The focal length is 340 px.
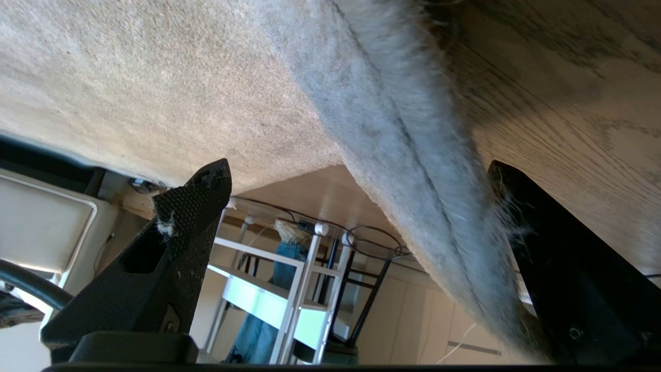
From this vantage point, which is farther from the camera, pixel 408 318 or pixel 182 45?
pixel 408 318

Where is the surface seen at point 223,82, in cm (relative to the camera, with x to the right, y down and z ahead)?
(-10.0, -9.5, 30.2)

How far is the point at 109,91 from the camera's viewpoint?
416mm

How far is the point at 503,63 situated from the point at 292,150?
293 mm

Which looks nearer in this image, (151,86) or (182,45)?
(182,45)

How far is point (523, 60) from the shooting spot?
17.8 centimetres

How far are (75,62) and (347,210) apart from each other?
0.642m

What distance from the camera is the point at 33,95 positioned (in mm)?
552

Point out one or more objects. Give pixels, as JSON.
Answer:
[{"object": "floor", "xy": [568, 104]}, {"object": "dark wire stand", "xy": [372, 258]}]

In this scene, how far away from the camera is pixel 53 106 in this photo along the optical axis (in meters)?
0.586

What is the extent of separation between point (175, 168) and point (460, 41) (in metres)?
0.857

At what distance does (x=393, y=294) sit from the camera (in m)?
2.277

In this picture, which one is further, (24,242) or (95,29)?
(24,242)

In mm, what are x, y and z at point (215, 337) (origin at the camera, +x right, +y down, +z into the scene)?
(-742, 923, 2091)

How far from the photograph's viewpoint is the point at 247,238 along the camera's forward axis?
1.948 metres

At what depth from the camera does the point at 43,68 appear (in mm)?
405

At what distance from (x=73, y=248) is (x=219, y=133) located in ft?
3.835

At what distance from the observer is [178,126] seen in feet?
1.591
